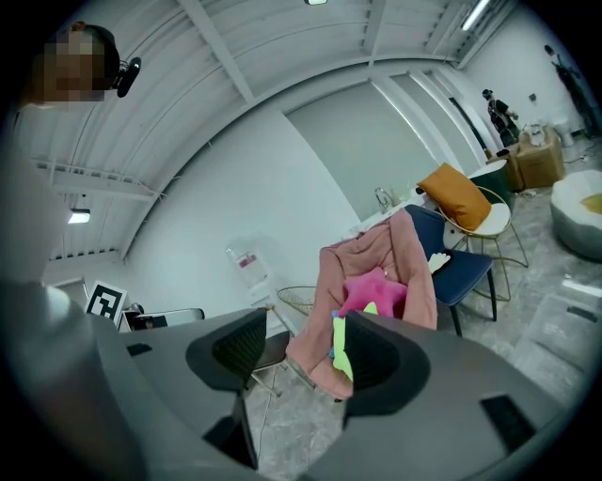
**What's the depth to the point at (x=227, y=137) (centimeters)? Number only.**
139.8

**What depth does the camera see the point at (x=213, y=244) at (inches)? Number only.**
58.5

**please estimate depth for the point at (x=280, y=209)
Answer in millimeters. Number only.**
1402

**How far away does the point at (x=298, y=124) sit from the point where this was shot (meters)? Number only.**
1.434

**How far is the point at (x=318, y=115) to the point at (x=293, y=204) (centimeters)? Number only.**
123.6

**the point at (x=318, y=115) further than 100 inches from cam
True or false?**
False

